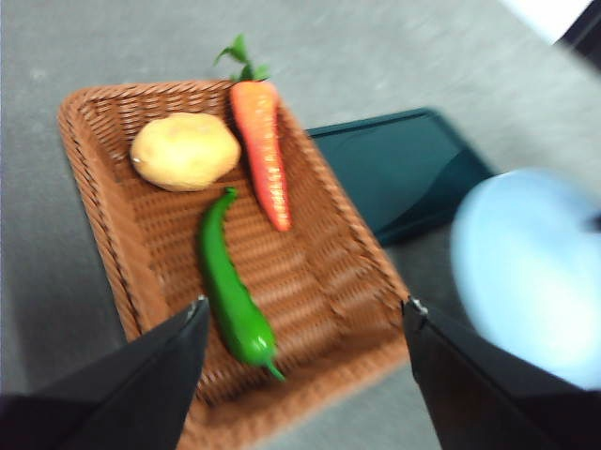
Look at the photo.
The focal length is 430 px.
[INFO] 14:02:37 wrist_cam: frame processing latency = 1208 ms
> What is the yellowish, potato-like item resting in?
It is resting in the woven basket.
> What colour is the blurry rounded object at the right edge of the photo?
It is pale blue.
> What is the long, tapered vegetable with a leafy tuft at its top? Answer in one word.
Carrot
> Relative to the camera, is the wicker basket at (104, 226) farther off than the orange carrot at (261, 151)? Write 1 for yes and 0 for no.
0
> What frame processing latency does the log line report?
The log line reports a frame processing latency of 1208 ms.
